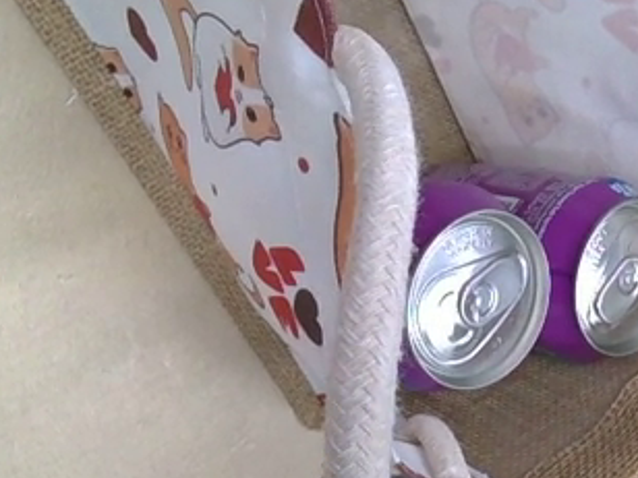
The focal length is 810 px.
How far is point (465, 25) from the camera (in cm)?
30.6
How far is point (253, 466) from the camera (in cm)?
34.2
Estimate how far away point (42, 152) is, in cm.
26.4
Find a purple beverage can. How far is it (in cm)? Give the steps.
Pixel: (479, 282)
Edges: (469, 387), (487, 193)
Apparent size = √((487 - 469)² + (387 - 193)²) = 195 px
True size ≈ 5.8 cm
Distance = focal length · true size / apparent size = 810 · 5.8 / 195 = 24.1 cm
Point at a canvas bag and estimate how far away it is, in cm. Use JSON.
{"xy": [607, 44], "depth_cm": 26.7}
